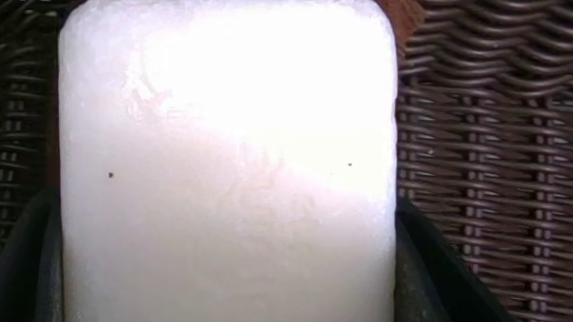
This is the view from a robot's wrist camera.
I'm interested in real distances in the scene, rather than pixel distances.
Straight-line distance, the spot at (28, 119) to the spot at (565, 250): 18 cm.
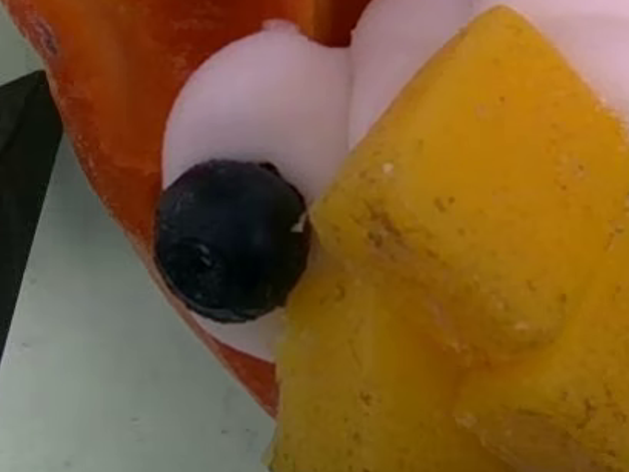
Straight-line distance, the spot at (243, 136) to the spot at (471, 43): 2 cm.
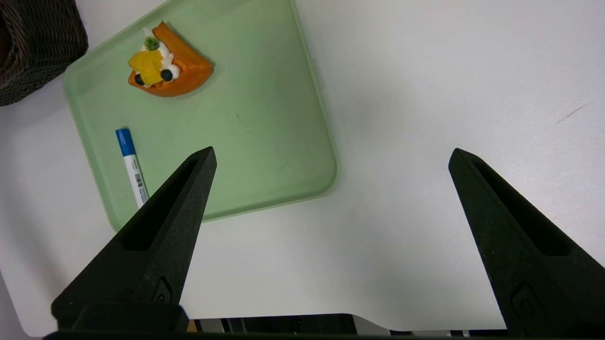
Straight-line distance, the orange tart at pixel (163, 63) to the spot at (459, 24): 30 cm.
